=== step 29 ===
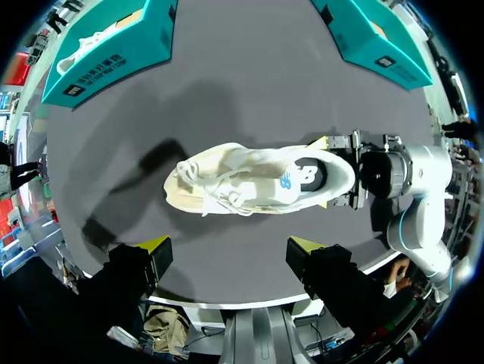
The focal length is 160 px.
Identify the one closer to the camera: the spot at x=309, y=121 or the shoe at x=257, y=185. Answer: The shoe at x=257, y=185
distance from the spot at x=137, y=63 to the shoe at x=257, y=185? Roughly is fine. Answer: About 0.34m
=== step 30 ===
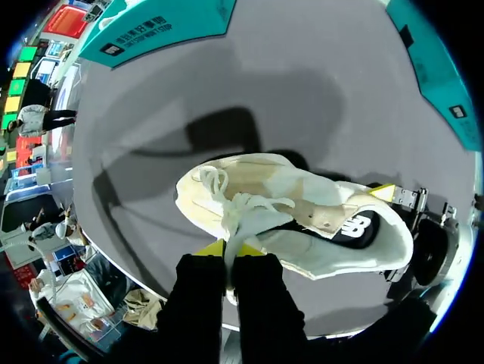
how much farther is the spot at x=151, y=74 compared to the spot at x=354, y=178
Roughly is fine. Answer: About 0.06m
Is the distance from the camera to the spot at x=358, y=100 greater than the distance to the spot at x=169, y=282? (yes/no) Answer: No
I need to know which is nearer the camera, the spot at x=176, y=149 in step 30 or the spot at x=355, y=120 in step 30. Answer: The spot at x=355, y=120 in step 30
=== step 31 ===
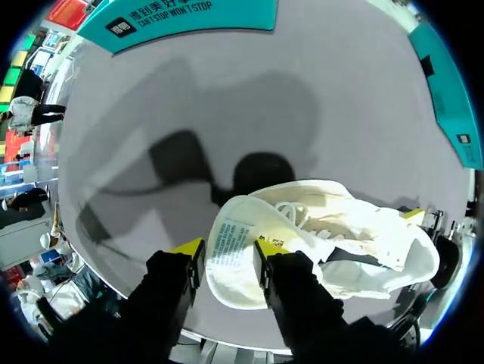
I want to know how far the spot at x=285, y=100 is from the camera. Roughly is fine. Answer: About 0.17m
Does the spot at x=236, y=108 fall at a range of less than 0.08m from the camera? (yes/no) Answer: No
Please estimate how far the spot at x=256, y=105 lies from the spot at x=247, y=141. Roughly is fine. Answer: About 0.05m
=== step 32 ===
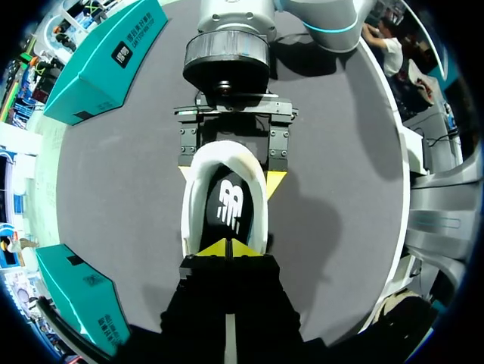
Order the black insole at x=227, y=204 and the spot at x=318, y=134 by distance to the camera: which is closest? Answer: The black insole at x=227, y=204
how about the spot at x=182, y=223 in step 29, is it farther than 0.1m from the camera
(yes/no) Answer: Yes
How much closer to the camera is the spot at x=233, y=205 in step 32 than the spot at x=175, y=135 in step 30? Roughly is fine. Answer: 0.06m
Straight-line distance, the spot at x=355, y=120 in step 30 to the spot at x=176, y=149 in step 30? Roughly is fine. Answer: About 0.27m
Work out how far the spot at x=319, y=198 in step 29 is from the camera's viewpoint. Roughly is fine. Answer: About 0.20m
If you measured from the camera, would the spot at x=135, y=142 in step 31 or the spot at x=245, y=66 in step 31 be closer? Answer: The spot at x=245, y=66 in step 31
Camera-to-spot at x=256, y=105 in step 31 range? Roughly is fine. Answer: About 0.17m
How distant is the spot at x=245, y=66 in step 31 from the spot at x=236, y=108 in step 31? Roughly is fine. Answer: About 0.06m
